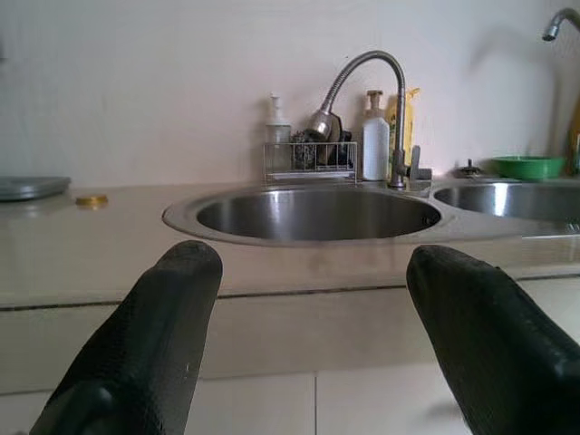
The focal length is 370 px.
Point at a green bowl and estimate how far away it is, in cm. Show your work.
Pixel: (522, 168)
Endpoints: (527, 180), (528, 157)
Span in pixels = sqrt((528 - 527)^2 + (180 - 157)^2) = 23 px
True span: about 4.9 cm
Distance from the camera = focal length * true span / span in pixels = 370 * 4.9 / 23 = 78.8 cm
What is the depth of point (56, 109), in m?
0.793
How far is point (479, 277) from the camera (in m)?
0.075
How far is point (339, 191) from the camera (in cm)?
74.1
